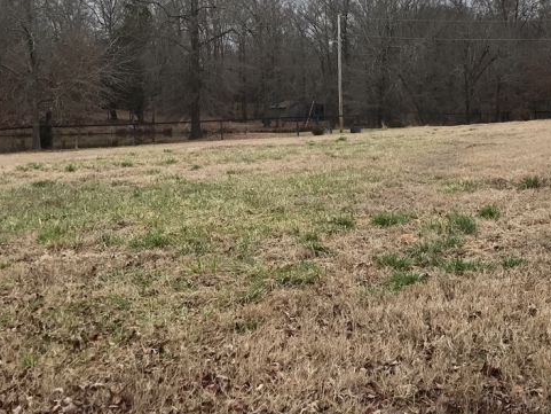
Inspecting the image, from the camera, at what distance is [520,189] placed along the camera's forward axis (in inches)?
493

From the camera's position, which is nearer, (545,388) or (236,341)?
(545,388)

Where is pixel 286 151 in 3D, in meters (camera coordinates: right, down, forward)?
(0.40, -1.83, 22.17)

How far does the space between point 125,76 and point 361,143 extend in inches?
1227

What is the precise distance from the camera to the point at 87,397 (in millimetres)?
5218

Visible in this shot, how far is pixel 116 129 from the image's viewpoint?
163ft

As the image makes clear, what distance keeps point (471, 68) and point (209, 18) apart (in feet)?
82.2

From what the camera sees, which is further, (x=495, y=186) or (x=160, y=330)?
(x=495, y=186)

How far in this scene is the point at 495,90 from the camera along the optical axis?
60.2 meters

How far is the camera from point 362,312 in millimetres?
6415

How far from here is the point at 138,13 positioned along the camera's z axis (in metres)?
55.7

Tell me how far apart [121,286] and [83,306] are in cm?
55

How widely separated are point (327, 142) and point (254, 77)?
40.1 metres

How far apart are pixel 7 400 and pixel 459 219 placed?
21.7 feet

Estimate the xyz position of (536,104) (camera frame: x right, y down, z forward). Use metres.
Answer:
(24.00, -9.31, 59.50)

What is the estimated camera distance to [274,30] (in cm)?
6669

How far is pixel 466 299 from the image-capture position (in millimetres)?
6513

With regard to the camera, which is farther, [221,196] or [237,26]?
[237,26]

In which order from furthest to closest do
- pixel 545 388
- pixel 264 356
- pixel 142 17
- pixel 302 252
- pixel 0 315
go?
pixel 142 17
pixel 302 252
pixel 0 315
pixel 264 356
pixel 545 388

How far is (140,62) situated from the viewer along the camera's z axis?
57.5 meters

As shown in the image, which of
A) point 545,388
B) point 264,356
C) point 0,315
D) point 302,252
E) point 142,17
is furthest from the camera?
point 142,17

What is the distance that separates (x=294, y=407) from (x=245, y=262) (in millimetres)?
3413

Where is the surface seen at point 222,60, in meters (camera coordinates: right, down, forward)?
(-4.58, -12.90, 58.92)
